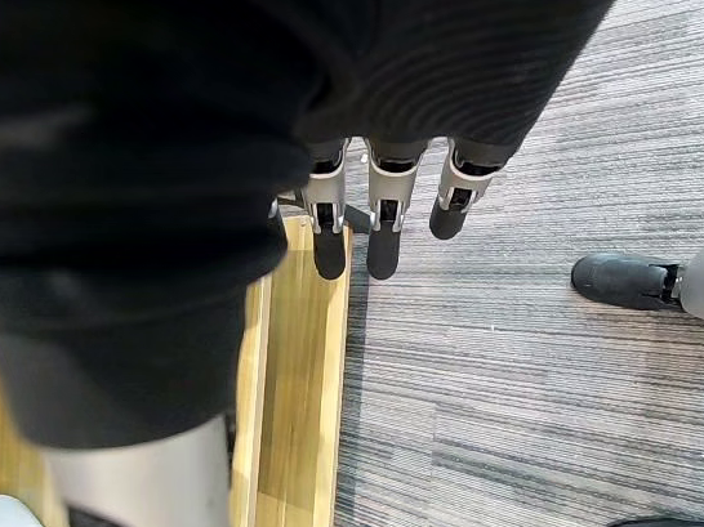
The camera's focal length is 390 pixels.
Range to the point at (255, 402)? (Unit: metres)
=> ~0.459 m
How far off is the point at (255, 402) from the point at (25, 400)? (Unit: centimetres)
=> ~44.4 cm
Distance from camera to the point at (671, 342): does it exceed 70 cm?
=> no
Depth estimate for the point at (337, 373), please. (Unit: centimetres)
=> ~60.2 cm
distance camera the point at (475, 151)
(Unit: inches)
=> ~3.8 in
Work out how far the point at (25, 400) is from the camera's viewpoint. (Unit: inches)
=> ~1.9 in
